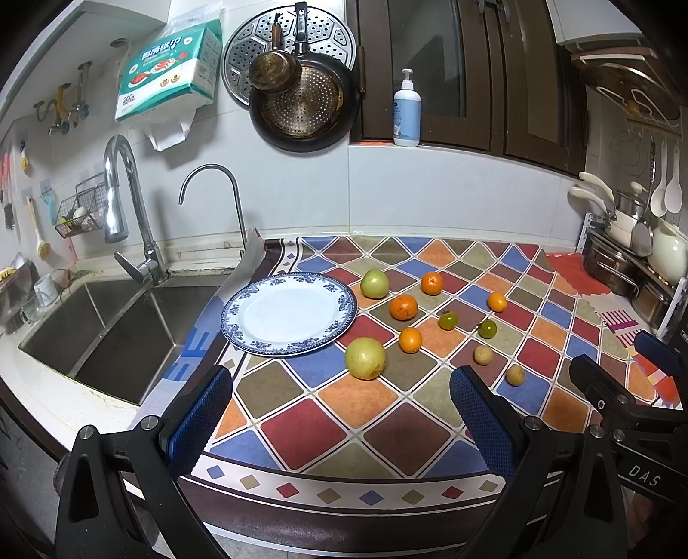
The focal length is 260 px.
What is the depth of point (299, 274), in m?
0.503
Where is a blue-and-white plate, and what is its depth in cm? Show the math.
Position in the image: (285, 315)
Endpoints: (221, 327), (356, 302)
Apparent size = √((356 - 221)² + (327 - 302)²) = 137 px
Real size ≈ 21.5 cm
Distance from the camera = focal length × real size / apparent size = 260 × 21.5 / 137 = 40.8 cm
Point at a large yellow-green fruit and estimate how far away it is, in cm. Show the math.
Position in the image: (366, 356)
Endpoints: (359, 378), (371, 338)
Apparent size = √((371 - 359)² + (378 - 338)²) = 42 px
Real size ≈ 4.7 cm
Distance from the camera = focal length × real size / apparent size = 260 × 4.7 / 42 = 29.1 cm
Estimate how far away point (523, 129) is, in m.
0.485
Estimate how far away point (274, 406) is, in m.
0.274
